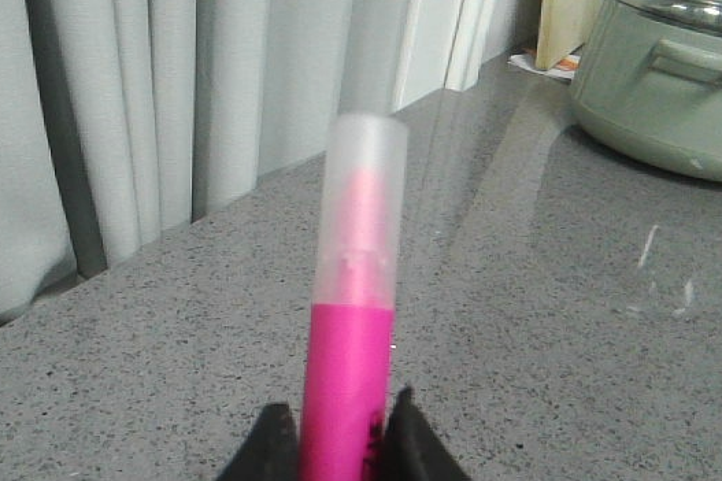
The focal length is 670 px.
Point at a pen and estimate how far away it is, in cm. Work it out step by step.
Position in the image: (361, 213)
Opposite edges: (306, 363), (388, 370)
Apparent size = sqrt((388 - 306)^2 + (370 - 363)^2) = 82 px
True size ≈ 1.4 cm
Depth = focal length * true size / apparent size = 670 * 1.4 / 82 = 11.4 cm
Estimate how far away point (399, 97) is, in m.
0.688
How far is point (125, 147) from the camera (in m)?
0.395
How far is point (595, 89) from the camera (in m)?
0.640
